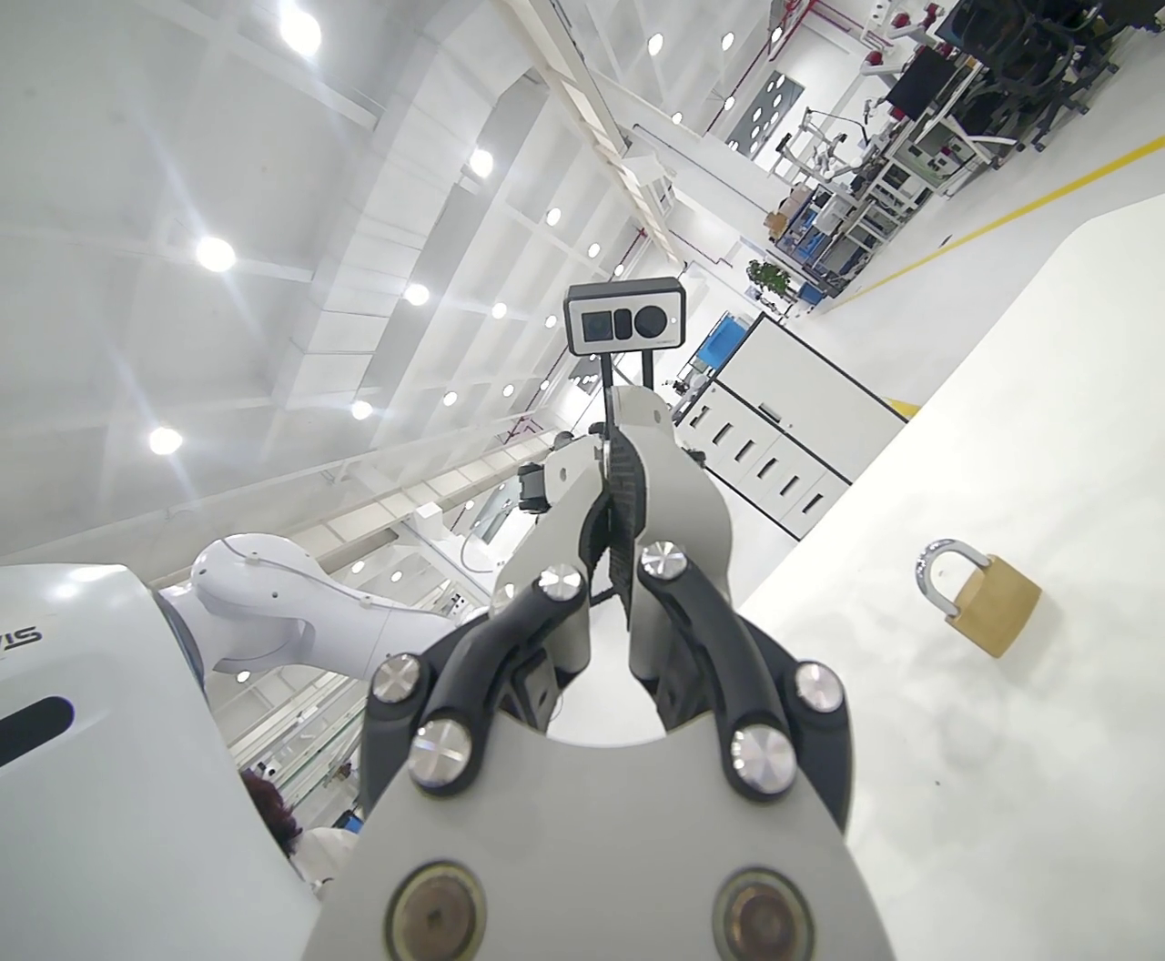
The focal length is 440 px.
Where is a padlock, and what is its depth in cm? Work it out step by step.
Location: (989, 598)
Endpoints: (949, 623), (997, 556)
Apparent span = √((997 − 949)² + (623 − 556)²) = 82 px
Physical span ≈ 4.4 cm
Depth = focal length × physical span ÷ apparent span = 440 × 4.4 ÷ 82 = 23.6 cm
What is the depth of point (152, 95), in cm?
172.3
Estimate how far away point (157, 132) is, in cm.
183.9
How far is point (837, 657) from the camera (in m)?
0.33
